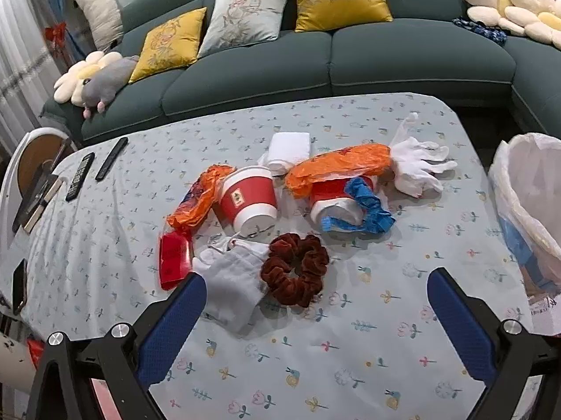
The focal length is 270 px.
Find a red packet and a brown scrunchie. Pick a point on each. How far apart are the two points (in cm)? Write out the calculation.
Red packet: at (175, 247), depth: about 33.6 cm
Brown scrunchie: at (304, 257), depth: about 27.9 cm
Offset in the image plane: about 18.3 cm
Depth offset = 33.6 - 27.9 = 5.7 cm
Straight-line distance = sqrt(offset in the image plane^2 + depth offset^2) = sqrt(18.3^2 + 5.7^2) = 19.2 cm
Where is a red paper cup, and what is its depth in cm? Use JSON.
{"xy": [248, 201], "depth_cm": 33.1}
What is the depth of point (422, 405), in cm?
17.5
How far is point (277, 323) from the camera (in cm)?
25.8
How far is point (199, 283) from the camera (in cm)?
10.7
